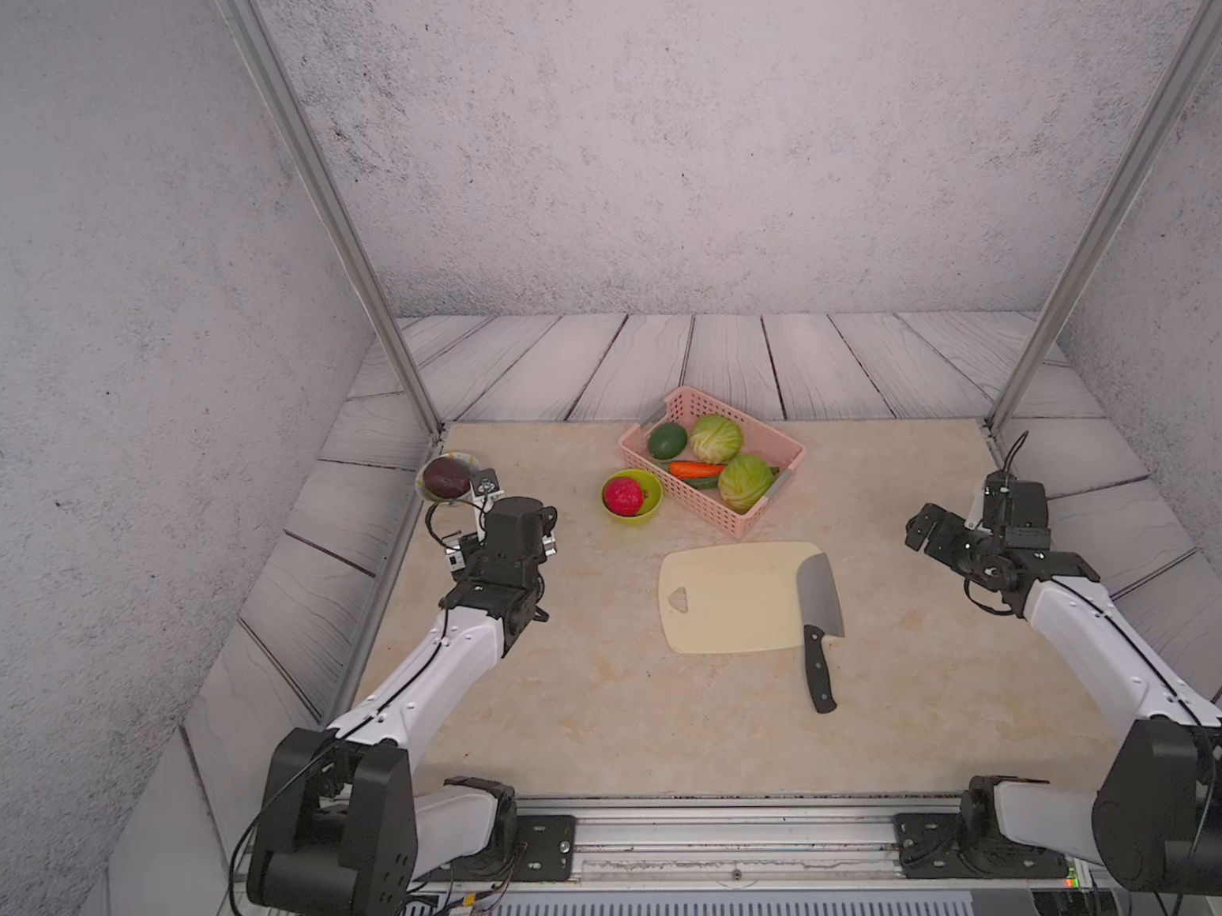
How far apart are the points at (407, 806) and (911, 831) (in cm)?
61.9
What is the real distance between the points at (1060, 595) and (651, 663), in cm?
56.3
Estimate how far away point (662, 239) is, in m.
0.977
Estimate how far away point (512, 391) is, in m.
1.208
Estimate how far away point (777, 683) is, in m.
0.888
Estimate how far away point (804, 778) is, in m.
0.807
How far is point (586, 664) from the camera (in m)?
0.909
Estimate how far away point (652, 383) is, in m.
1.196
